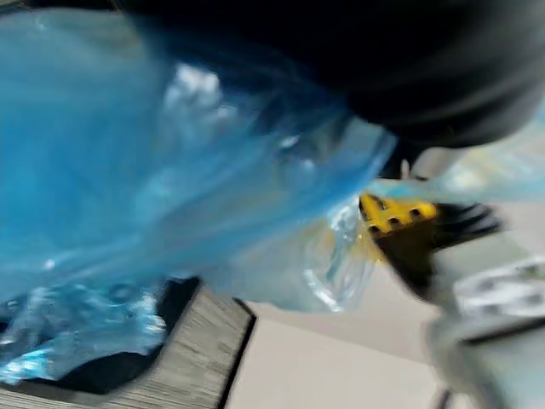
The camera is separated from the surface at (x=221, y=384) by 1038mm.
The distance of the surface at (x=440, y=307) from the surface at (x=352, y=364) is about 1018mm.
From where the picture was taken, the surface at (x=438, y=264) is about 111mm away.
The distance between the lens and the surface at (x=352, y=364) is 954mm.
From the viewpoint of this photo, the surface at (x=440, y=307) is 106mm away.
